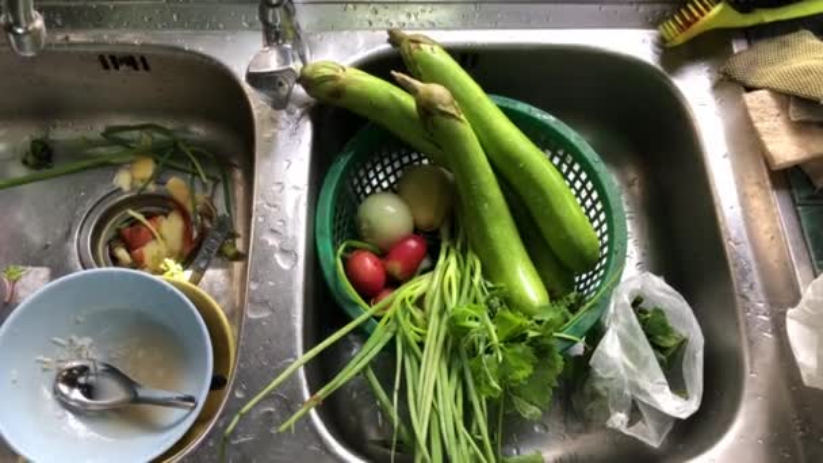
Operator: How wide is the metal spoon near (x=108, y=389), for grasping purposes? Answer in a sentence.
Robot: A grasp on the metal spoon near (x=108, y=389) requires a jaw opening of about 40mm.
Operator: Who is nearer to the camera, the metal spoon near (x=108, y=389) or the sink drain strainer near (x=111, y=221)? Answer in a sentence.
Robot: Out of the metal spoon near (x=108, y=389) and the sink drain strainer near (x=111, y=221), closest to the camera is the metal spoon.
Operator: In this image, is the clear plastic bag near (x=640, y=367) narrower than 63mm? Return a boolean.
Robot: false
